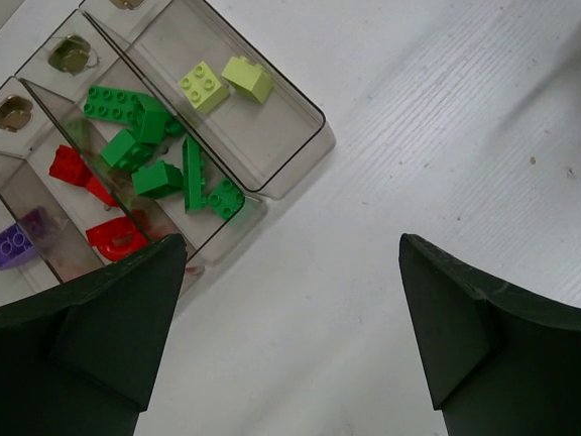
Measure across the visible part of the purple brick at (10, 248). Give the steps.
Actual size ≈ 3.4 cm
Opposite edges: (1, 233), (20, 265)
Size in the image = √((20 − 1)² + (265 − 233)²) = 37 px
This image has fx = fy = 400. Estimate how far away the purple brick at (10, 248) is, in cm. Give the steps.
Distance from the camera = focal length × actual size ÷ size in the image = 400 × 3.4 ÷ 37 = 36.8 cm
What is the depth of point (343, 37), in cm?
34.2
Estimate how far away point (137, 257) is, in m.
0.118
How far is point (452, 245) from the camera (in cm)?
30.5
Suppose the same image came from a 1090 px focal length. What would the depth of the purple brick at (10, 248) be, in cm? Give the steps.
Distance from the camera = focal length × actual size ÷ size in the image = 1090 × 3.4 ÷ 37 = 100.2 cm
